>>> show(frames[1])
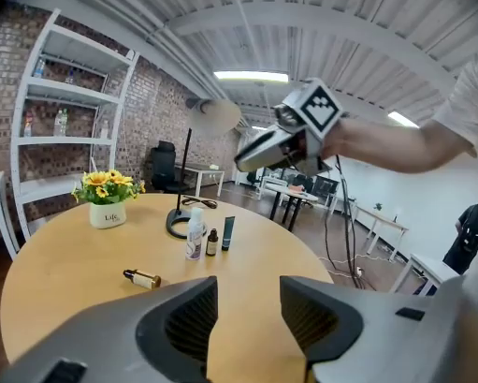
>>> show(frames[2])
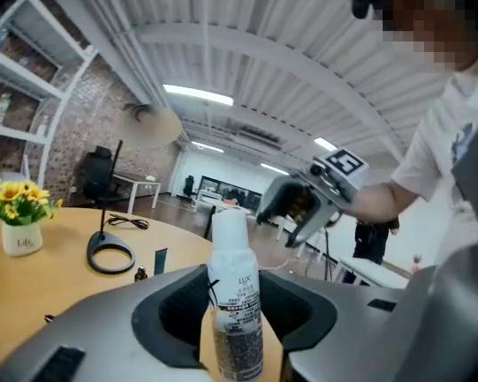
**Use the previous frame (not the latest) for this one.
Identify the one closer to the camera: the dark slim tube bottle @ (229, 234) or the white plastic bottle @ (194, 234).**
the white plastic bottle

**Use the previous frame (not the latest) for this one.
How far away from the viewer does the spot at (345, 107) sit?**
7 feet

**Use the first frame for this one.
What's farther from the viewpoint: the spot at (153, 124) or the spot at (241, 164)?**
the spot at (153, 124)

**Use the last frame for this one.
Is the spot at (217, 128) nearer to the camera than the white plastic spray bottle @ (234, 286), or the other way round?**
the white plastic spray bottle @ (234, 286)

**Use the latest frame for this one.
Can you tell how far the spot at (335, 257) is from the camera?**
10 feet

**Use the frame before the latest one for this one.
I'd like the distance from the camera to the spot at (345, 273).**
5 feet

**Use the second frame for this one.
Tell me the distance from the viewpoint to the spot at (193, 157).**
17 feet

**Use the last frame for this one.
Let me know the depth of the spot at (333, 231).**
11 feet

